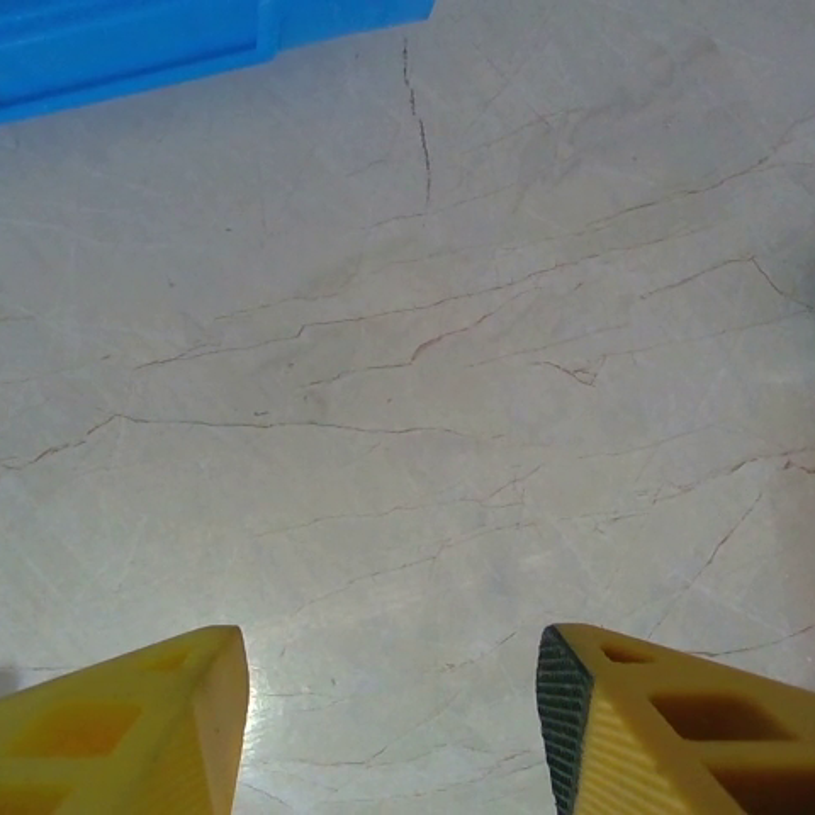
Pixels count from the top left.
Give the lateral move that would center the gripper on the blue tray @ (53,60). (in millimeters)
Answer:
I'd say 73 mm left.
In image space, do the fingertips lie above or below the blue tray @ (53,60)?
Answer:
In the frame, the fingertips are below the blue tray @ (53,60).
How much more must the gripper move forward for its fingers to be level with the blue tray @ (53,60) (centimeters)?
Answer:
About 9.3 cm, forward only.
